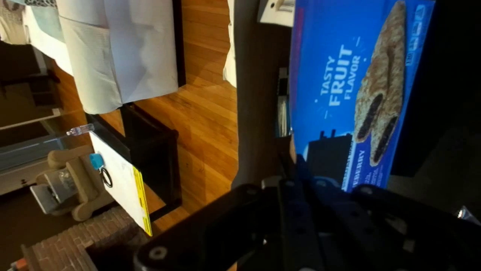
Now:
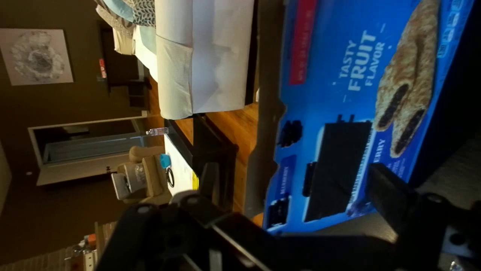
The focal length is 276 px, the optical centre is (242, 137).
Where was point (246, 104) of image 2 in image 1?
[180, 85]
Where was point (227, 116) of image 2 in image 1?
[160, 102]
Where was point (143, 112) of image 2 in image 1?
[55, 110]
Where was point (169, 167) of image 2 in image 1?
[102, 166]
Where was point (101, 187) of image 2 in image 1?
[18, 205]
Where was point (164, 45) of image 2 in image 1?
[74, 28]
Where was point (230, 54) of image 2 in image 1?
[154, 33]
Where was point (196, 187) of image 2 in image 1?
[141, 182]
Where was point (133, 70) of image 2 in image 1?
[32, 63]
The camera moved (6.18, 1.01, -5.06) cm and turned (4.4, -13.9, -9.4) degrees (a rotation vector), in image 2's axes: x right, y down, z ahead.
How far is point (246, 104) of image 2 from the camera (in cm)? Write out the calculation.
Match in image 1: (180, 85)
Lens distortion: small
Corrected for the turn = (180, 85) rotated by (-4.4, 13.9, 9.4) degrees = (255, 104)
Disparity in x = 255 − 246 = 9 px, too small to triangulate
Depth by eye ≈ 208.5 cm
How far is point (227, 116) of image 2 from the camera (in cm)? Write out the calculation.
Match in image 1: (160, 102)
Lens distortion: small
Corrected for the turn = (160, 102) rotated by (-4.4, 13.9, 9.4) degrees = (234, 117)
Disparity in x = 234 − 227 = 7 px, too small to triangulate
Depth by eye ≈ 249.3 cm
